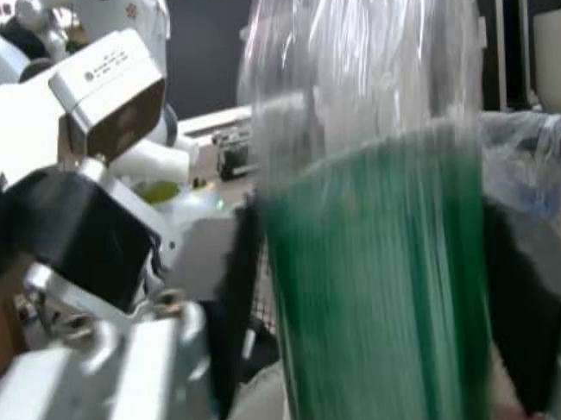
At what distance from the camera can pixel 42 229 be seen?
14.8 cm

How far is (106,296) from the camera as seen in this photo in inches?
6.08

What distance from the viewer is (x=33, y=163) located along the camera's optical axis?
0.162 m

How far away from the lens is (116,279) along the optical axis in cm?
15.6

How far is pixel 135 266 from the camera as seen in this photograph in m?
0.162

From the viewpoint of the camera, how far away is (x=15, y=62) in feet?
3.617

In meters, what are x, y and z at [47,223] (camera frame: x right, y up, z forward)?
(-0.076, -0.003, 0.149)

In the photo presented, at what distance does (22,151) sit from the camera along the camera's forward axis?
16.2cm

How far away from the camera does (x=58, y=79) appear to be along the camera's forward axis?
18.6 centimetres

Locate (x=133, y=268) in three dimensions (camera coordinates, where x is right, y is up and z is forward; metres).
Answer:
(-0.053, -0.016, 0.161)

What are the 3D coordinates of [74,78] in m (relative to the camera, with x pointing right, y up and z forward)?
(-0.085, 0.041, 0.188)

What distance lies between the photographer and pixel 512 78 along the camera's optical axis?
6.752 ft
